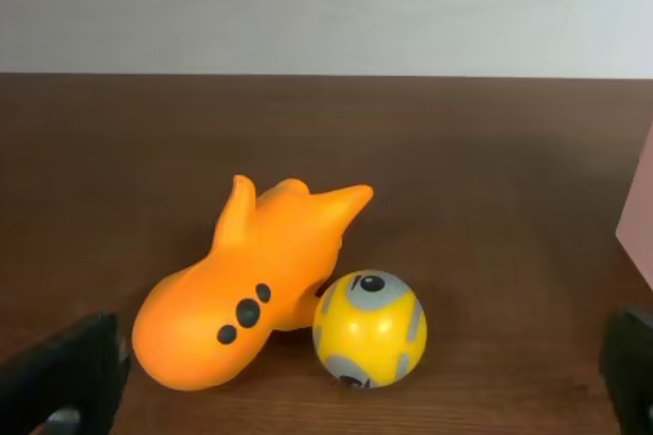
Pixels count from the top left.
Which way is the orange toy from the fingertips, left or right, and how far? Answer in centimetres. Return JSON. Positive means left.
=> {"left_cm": 6.3}
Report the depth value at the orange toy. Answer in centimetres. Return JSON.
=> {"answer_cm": 24.9}
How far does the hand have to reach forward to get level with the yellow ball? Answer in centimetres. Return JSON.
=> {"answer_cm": 10.5}
